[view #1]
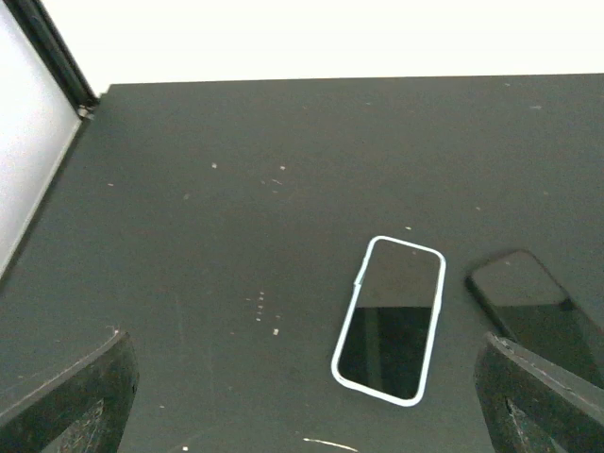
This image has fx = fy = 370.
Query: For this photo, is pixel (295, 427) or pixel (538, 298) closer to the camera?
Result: pixel (295, 427)
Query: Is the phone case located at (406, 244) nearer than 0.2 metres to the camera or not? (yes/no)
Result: no
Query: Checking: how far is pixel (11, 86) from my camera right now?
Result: ~0.457 metres
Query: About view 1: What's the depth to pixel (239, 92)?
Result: ~0.548 metres
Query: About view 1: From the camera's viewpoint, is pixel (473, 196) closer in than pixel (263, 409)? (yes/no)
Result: no
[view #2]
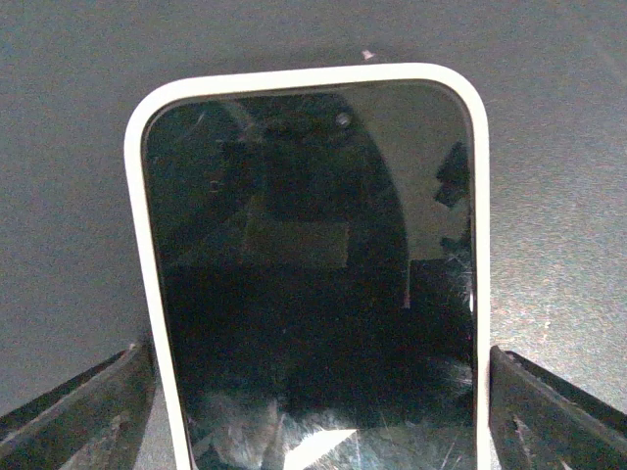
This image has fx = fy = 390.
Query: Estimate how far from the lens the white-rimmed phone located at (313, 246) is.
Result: ~0.086 metres
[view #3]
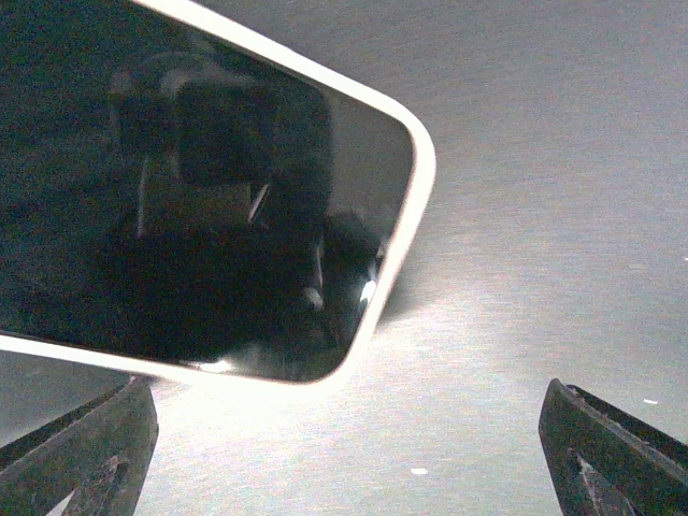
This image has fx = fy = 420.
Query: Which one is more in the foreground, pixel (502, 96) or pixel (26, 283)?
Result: pixel (26, 283)
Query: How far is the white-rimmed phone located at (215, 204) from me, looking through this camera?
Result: ~0.098 metres
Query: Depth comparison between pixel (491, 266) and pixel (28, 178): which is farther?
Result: pixel (491, 266)
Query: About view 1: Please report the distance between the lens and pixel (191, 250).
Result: ~0.392 metres
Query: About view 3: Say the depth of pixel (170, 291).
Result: ~0.100 metres
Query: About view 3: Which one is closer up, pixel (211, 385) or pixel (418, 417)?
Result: pixel (211, 385)
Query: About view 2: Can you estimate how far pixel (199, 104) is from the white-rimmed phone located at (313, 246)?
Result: ~0.039 metres
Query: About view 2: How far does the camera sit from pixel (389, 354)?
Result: ~0.091 metres
